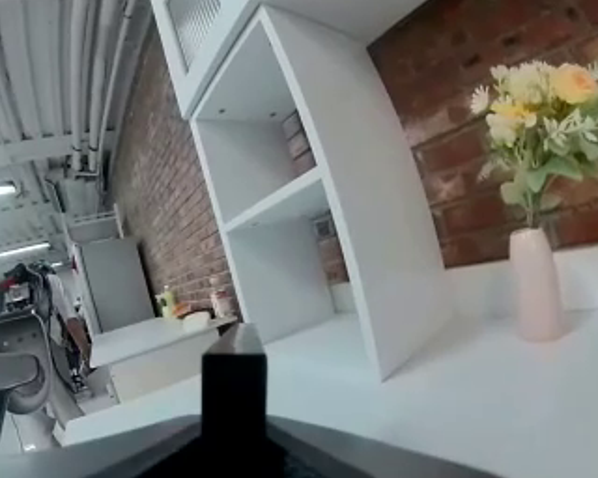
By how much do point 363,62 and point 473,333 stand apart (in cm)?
44.3

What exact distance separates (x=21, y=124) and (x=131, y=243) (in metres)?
1.720

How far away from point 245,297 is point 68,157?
11.836 ft

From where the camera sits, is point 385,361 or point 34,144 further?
point 34,144

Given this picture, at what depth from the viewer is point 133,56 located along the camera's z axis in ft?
5.186

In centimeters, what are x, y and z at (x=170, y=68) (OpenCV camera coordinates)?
(-26.2, -38.7, 53.5)

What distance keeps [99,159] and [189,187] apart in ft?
6.508

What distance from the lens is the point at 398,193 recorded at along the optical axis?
0.398 m

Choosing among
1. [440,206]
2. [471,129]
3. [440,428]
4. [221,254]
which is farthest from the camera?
[221,254]

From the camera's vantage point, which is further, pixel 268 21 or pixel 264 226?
pixel 264 226

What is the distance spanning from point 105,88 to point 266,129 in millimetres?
1903

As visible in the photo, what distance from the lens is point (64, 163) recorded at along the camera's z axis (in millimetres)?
2681

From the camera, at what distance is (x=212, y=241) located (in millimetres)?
1233

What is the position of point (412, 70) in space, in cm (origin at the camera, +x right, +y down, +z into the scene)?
(22.4, -32.0, 50.7)

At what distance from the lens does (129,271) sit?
211.0 centimetres

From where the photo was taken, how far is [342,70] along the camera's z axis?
1.294ft

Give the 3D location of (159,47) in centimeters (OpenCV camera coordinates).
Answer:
(-71.0, -109.5, 129.9)

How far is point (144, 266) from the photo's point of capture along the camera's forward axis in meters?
2.260

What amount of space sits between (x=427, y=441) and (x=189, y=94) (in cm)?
61.5

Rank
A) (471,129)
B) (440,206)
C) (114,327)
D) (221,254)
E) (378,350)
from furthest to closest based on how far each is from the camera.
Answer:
1. (114,327)
2. (221,254)
3. (440,206)
4. (471,129)
5. (378,350)

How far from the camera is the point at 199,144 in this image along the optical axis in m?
0.529

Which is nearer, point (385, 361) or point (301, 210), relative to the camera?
point (385, 361)

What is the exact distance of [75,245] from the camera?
1.872 metres
